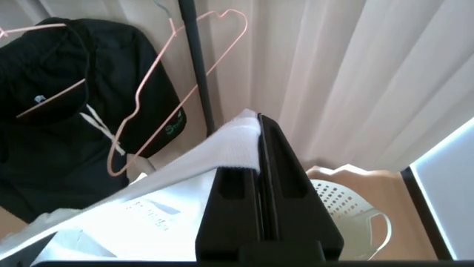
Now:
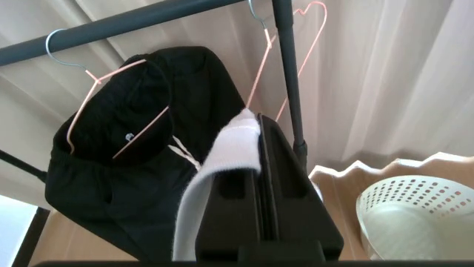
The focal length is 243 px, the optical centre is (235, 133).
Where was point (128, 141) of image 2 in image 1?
[37, 103]
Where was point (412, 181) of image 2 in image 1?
[319, 185]
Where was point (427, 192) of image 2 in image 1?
[329, 196]
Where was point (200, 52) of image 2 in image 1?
[129, 31]
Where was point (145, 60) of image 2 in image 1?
[65, 25]
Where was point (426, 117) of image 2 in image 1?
[337, 131]
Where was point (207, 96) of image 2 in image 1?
[131, 74]
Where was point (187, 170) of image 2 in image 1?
[106, 143]
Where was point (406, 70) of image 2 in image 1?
[320, 87]
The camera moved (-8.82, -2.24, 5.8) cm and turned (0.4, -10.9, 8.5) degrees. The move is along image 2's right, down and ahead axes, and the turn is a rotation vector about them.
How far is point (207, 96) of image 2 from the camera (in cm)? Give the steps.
Same point in image 1: (131, 74)
Lens distortion: small
With the camera's turn undone = (131, 74) rotated by (-0.4, 10.9, -8.5) degrees = (175, 91)
Disparity in x = 175 − 207 = -32 px
Pixels from centre = 175 − 235 = -60 px
Depth = (focal length × move right − pixels from centre × move ahead) / disparity = (243 × (-8.82) − (-60) × 5.8) / (-32) = (-2143.26 − (-348)) / (-32) = -1795.26 / (-32) = 56.1 cm
